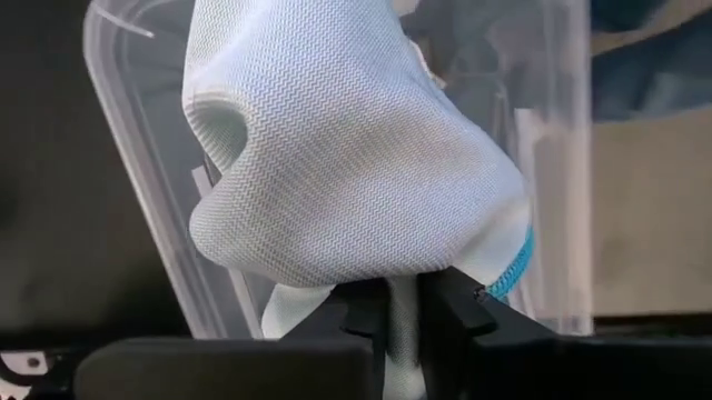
Is the surface at (283, 66) farther from the camera than the surface at (580, 21)? Return JSON. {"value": false}
farther from camera: the surface at (391, 153) or the surface at (522, 78)? Return JSON. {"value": "surface at (522, 78)"}
I need to know: is the surface at (448, 155) nearer the camera than the surface at (56, 130) is? Return JSON. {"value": true}
depth from camera for the surface at (368, 116)
Report lengths in m. Return JSON. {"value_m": 0.08}
Please give distance of the surface at (283, 66) from the surface at (522, 78). Report lengths in m. Return JSON. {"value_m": 0.28}
